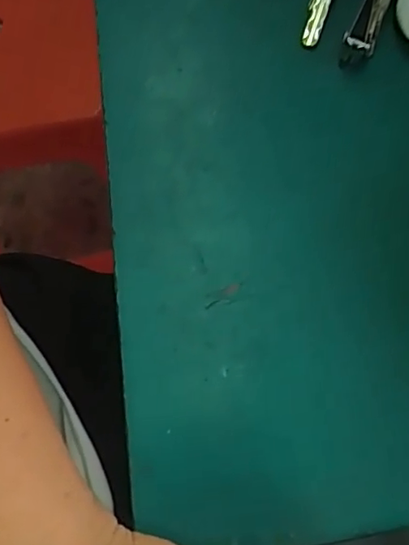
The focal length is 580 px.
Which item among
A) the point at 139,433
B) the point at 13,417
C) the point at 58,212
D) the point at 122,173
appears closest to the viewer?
the point at 13,417

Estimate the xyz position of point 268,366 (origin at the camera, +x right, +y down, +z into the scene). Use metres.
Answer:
(0.028, 0.042, 0.254)

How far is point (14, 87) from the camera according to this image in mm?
716

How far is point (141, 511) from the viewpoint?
9.22 inches

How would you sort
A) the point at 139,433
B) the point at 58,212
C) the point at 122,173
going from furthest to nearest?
the point at 58,212, the point at 122,173, the point at 139,433

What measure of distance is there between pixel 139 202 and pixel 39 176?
0.858 m

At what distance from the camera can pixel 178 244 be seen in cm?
26.6

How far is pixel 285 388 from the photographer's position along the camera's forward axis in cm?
25.3

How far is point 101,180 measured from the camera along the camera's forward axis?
1071 mm

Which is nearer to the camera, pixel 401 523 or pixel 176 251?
pixel 401 523

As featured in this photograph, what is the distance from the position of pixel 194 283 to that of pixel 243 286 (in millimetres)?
23

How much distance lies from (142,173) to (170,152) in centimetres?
1.8

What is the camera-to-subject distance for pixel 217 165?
0.930 ft

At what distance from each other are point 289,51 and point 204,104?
0.050m

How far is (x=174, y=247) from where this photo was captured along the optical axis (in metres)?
0.266

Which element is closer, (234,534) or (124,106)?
(234,534)

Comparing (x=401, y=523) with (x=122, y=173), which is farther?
(x=122, y=173)

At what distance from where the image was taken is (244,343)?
25.4 centimetres

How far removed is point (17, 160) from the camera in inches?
25.95

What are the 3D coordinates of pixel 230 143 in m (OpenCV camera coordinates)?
(0.013, -0.062, 0.285)

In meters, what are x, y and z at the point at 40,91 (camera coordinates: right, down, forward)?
(-0.195, -0.215, 0.700)

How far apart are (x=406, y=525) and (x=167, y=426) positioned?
106mm

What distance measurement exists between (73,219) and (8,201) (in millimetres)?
126
